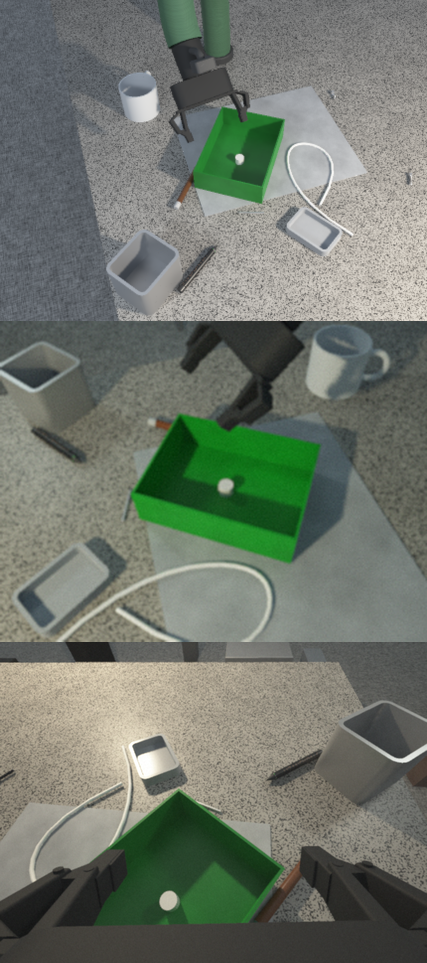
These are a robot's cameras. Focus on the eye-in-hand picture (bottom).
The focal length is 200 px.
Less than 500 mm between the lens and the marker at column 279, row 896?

yes

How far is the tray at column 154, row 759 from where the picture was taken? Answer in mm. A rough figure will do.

around 372 mm

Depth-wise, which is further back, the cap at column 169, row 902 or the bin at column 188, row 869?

the bin

